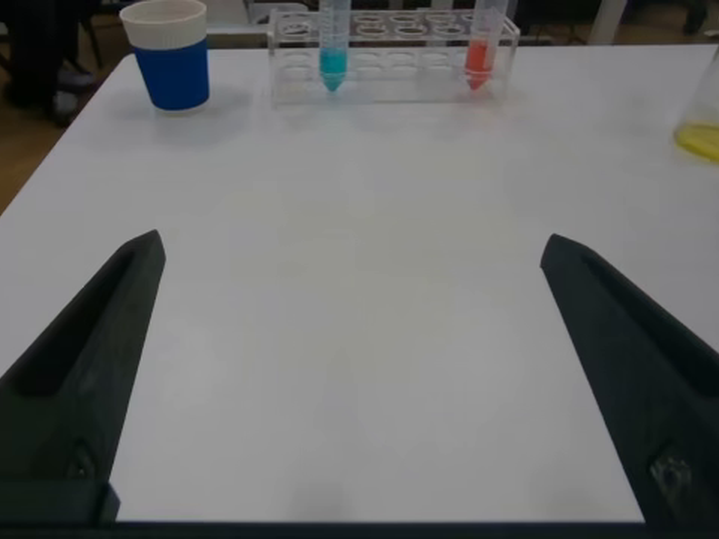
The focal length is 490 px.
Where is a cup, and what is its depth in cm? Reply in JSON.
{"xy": [168, 62], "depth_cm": 43.6}
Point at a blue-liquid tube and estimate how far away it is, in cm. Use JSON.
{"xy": [331, 77], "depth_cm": 47.8}
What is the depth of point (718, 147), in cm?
40.1
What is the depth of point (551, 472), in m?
0.223
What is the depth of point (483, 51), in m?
0.473
